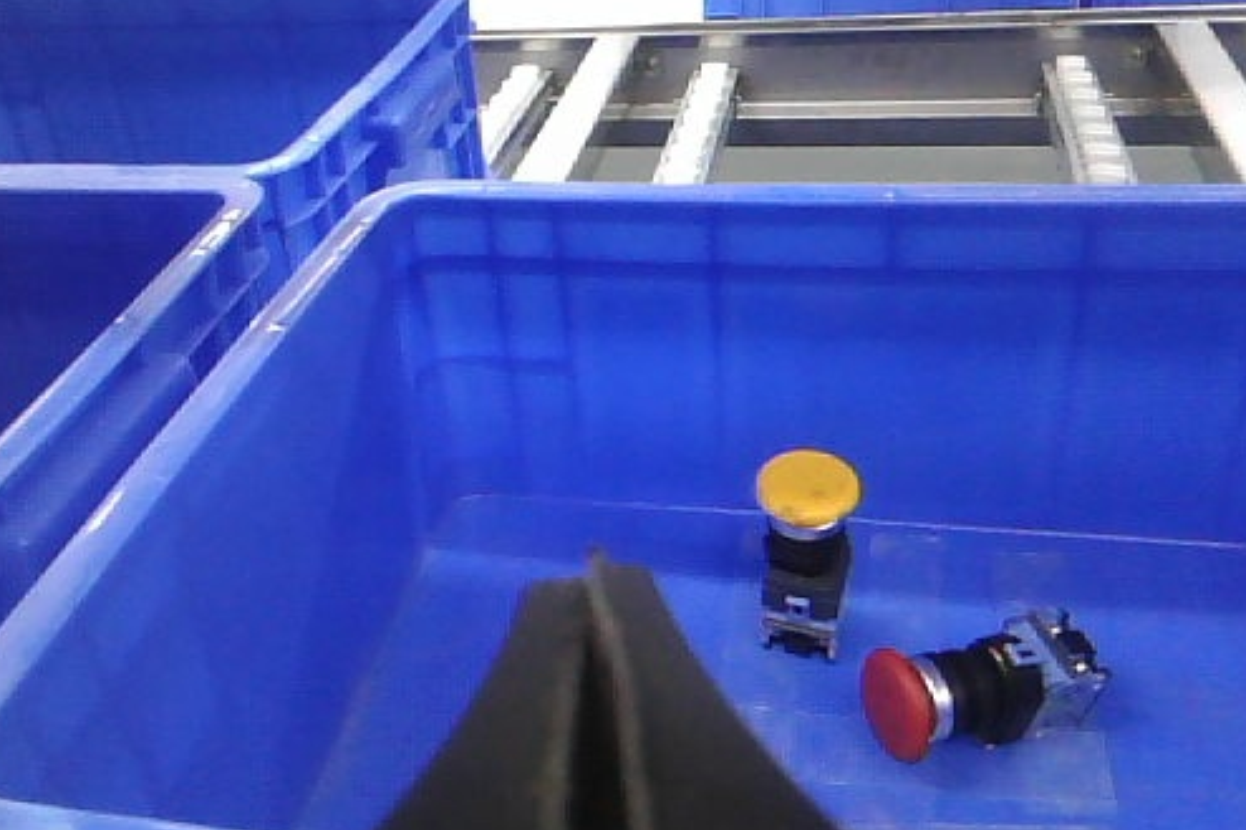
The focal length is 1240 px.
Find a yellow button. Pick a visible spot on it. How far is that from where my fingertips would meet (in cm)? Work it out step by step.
Where the fingertips would meet: at (596, 667), depth ~ 11.7 cm
Yellow button: at (810, 488), depth ~ 46.0 cm
Ahead = object depth - fingertip depth = 46.0 - 11.7 = 34.3 cm
Right of the fingertips ~ 8.8 cm
Down from the fingertips ~ 2.8 cm
Distance = sqrt(ahead**2 + right**2 + down**2) = sqrt(34.3**2 + 8.8**2 + 2.8**2) = 35.5 cm
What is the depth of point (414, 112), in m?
0.665
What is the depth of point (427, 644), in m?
0.514
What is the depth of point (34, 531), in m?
0.376
